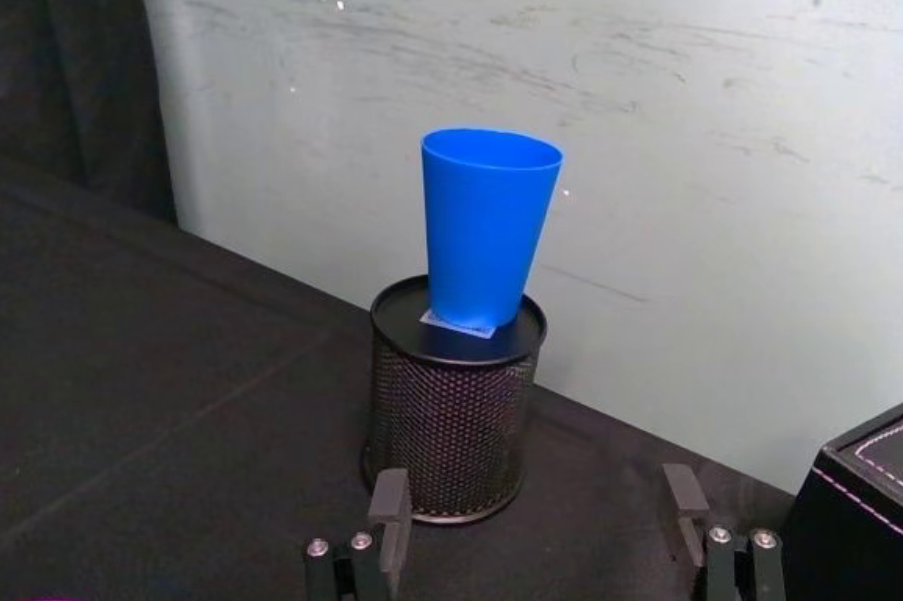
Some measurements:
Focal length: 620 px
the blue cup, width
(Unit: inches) roughly 2.0 in
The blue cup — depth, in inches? roughly 10.2 in
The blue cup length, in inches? roughly 3.9 in
